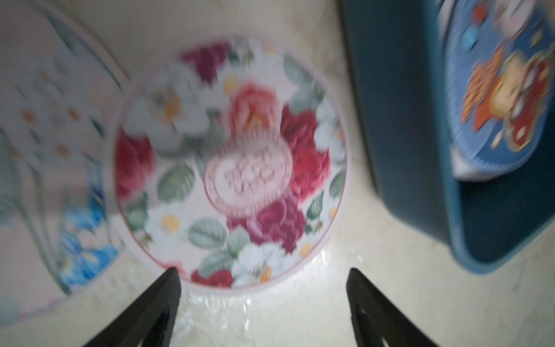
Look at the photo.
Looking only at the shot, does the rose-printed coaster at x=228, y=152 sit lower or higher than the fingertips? Higher.
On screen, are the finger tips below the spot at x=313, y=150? Yes.
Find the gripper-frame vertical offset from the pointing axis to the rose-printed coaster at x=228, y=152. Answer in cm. Up: 3.9 cm.
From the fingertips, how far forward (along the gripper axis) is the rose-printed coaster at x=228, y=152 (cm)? ~5.9 cm.
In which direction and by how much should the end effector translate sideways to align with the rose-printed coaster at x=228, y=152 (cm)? Left: 2.9 cm.
